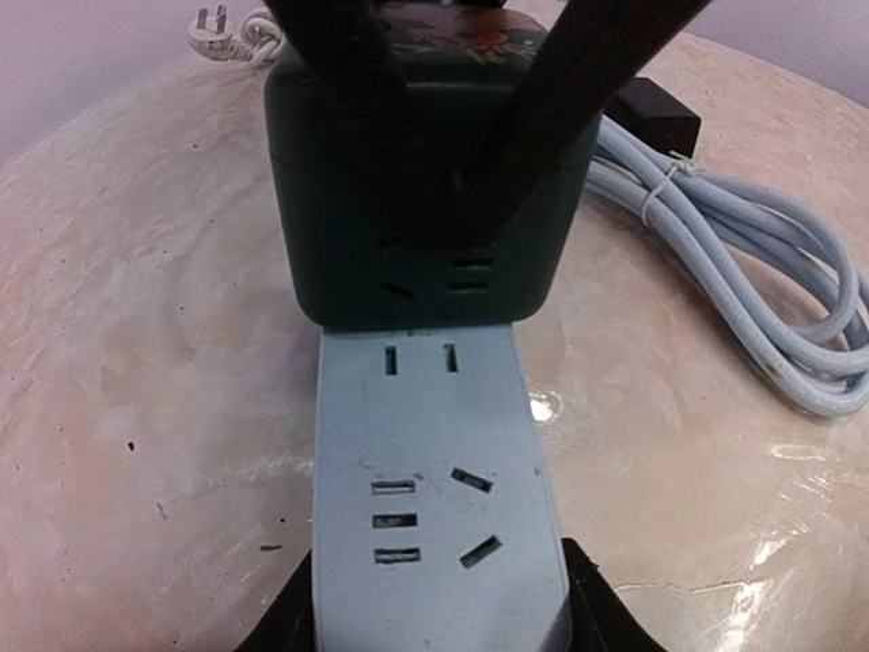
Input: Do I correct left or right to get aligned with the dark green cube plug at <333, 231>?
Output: left
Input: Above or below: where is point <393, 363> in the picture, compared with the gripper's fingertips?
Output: Above
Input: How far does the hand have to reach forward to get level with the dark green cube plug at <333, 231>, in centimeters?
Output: 2.1
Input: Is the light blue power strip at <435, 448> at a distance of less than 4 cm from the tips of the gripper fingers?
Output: Yes
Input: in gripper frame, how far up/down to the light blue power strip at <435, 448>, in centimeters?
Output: up: 2.8
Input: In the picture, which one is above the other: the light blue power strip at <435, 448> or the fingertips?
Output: The light blue power strip at <435, 448>
